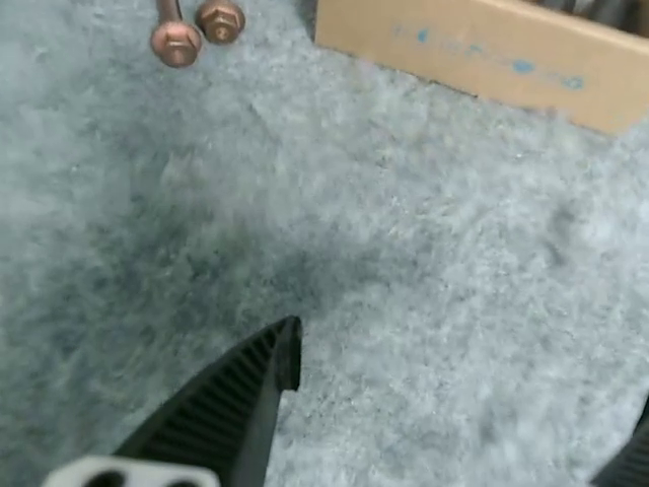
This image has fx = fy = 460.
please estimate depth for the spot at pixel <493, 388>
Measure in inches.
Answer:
around 7.1 in
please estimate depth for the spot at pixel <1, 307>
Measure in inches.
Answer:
around 6.5 in
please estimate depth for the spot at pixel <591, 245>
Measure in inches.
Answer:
around 8.0 in
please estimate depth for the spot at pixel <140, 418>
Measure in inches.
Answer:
around 6.3 in
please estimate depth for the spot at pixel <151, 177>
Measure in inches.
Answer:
around 7.3 in
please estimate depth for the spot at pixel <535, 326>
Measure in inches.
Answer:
around 7.4 in
